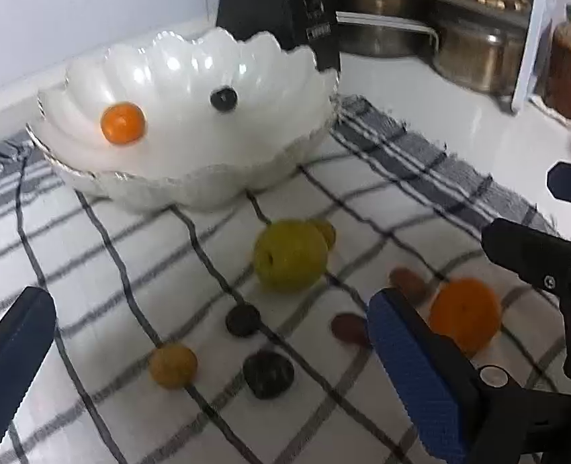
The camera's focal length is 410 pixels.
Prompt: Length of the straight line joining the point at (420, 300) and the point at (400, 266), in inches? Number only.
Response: 1.2

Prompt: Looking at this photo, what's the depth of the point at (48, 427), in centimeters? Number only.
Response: 19.5

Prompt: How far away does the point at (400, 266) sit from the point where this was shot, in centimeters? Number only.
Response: 29.2

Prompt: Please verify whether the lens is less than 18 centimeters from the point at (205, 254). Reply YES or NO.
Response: NO

